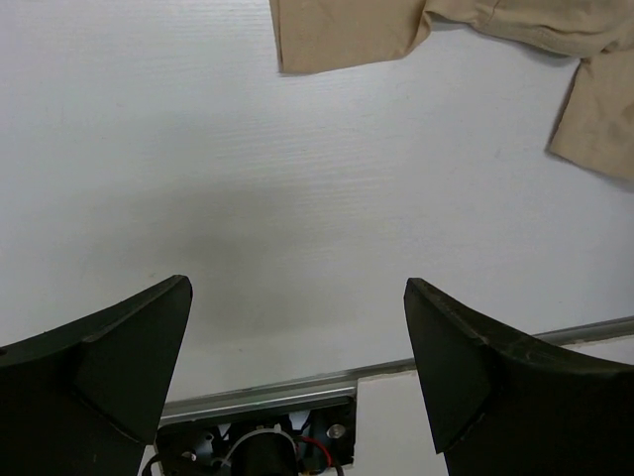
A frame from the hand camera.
Check if the metal rail @ (297, 382) is closer to camera than the spot at pixel (117, 369). Answer yes or no. -> No.
Find out if the beige shirt @ (347, 30) is farther than 20 centimetres from the camera
Answer yes or no. -> Yes.
Measure the straight-line distance from the beige shirt @ (347, 30) to the spot at pixel (117, 369). -> The beige shirt @ (347, 30) and the spot at pixel (117, 369) sit about 25.5 centimetres from each other.
